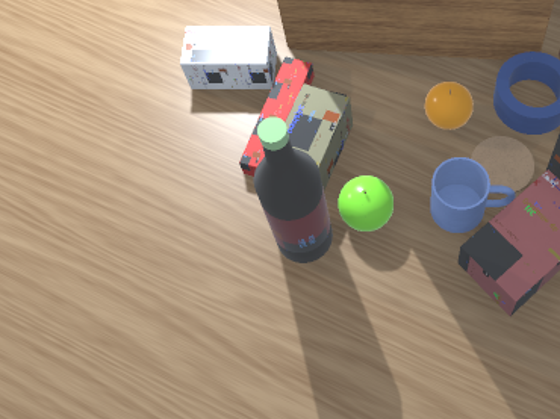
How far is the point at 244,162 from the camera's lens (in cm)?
110.4

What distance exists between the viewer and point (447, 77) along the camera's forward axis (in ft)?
3.788

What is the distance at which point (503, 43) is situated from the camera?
111.5 cm

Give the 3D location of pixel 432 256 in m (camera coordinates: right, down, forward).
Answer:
(0.202, 0.063, 1.051)

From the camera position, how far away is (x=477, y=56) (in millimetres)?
1156

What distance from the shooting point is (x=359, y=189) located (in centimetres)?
102.9

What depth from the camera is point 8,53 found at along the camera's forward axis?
127.6cm

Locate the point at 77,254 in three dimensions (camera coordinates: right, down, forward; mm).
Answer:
(-268, 58, 1125)

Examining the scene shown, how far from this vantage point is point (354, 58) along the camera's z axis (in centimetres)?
119.0

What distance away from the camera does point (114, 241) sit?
112.5 centimetres

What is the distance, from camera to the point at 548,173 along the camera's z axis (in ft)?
3.292

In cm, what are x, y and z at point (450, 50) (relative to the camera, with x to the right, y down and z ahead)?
(25.2, -23.7, 115.2)
